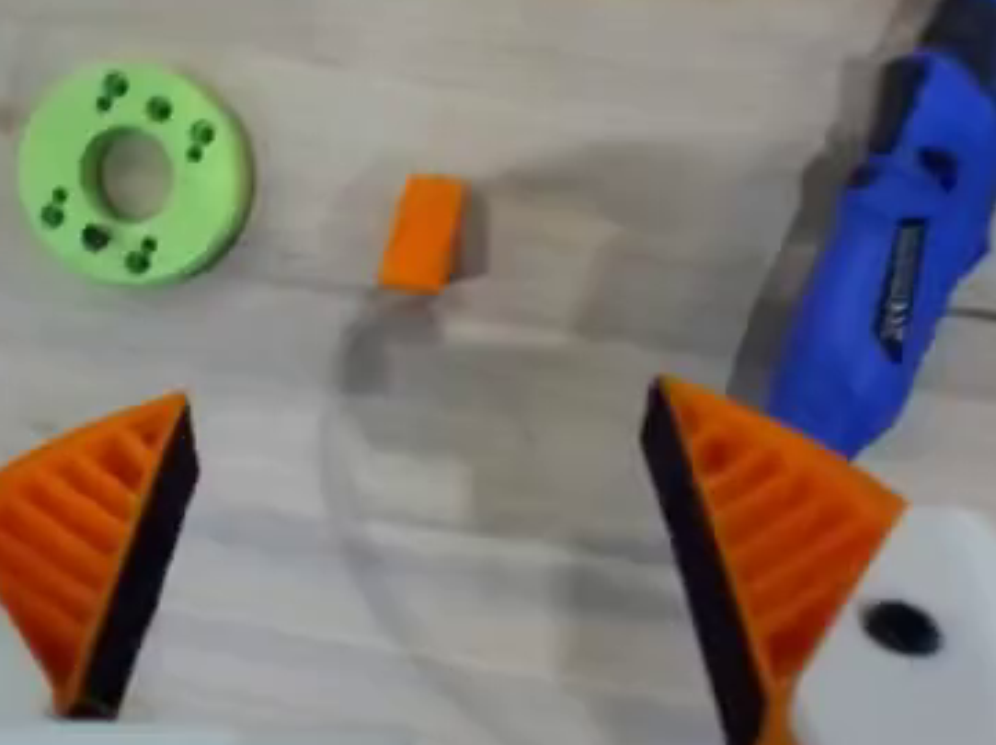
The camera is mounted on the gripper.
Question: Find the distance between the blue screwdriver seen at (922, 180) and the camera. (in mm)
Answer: I'd estimate 349 millimeters.

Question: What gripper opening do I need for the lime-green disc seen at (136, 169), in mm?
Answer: 91 millimeters, roughly.

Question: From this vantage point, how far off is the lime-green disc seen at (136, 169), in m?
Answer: The lime-green disc seen at (136, 169) sits about 0.410 meters away.

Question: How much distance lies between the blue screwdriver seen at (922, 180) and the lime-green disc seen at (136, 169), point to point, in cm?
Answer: roughly 29.5 centimeters

